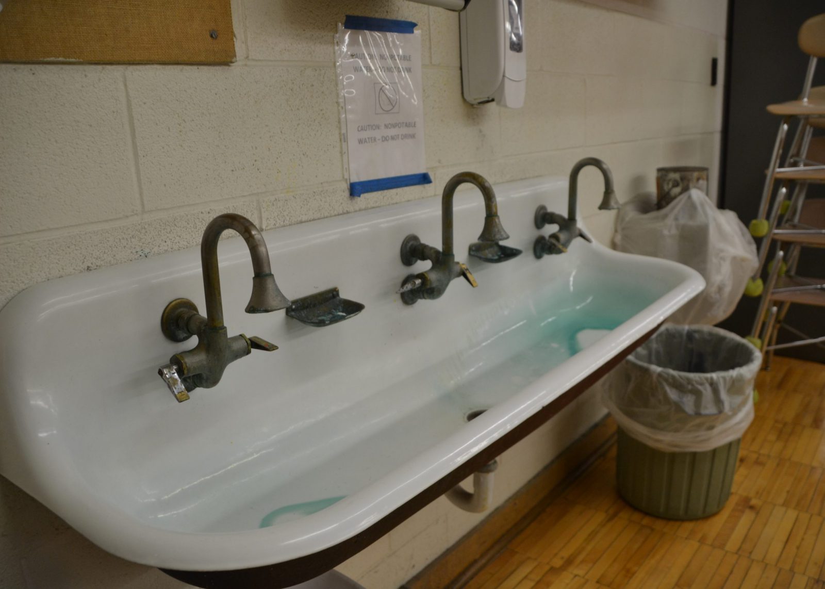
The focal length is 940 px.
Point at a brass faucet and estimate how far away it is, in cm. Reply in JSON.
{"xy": [212, 325], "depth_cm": 124.9}
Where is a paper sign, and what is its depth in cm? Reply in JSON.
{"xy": [380, 103], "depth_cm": 164.6}
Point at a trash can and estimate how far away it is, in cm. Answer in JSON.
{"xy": [680, 419], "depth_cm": 207.0}
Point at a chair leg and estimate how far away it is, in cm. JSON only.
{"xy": [771, 173], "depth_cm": 259.9}
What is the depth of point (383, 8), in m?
1.620
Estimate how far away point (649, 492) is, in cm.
220.7
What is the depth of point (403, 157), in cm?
170.7
